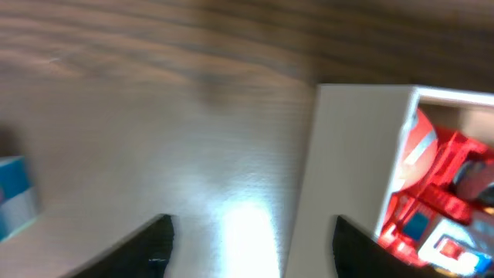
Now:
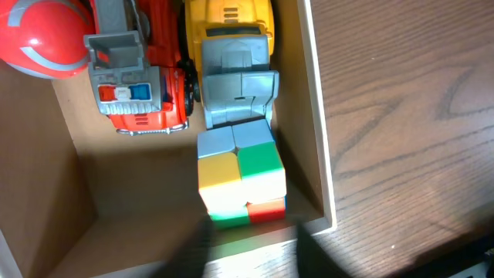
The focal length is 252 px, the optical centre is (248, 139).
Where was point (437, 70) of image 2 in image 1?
out of view
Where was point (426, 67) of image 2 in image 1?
out of view
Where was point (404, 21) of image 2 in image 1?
out of view
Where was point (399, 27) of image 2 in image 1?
out of view
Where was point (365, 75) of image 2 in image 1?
out of view
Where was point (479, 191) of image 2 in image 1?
out of view
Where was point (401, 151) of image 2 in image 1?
out of view
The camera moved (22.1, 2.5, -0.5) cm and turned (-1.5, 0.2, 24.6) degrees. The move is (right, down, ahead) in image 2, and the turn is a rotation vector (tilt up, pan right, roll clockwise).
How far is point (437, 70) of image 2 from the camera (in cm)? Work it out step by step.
Match in image 1: out of view, so can't triangulate
Estimated depth ≈ 25.5 cm
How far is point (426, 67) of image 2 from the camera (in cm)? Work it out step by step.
Match in image 1: out of view, so can't triangulate
Estimated depth ≈ 25.3 cm
